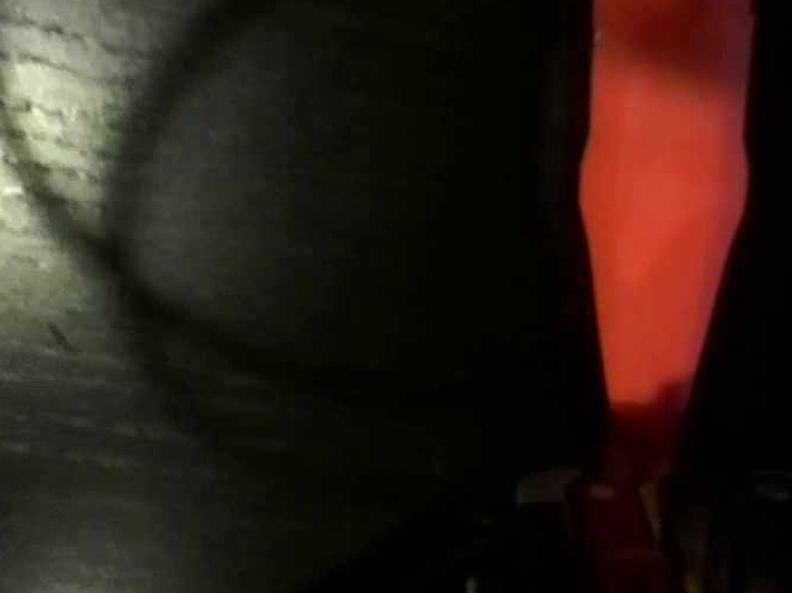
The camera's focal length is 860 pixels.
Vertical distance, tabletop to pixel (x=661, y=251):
2.7cm.
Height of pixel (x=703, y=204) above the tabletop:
2.7cm.
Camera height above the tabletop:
16.0cm.
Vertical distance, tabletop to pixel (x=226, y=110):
0.0cm.
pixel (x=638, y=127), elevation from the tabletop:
2.5cm.
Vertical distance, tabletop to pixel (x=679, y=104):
2.6cm.
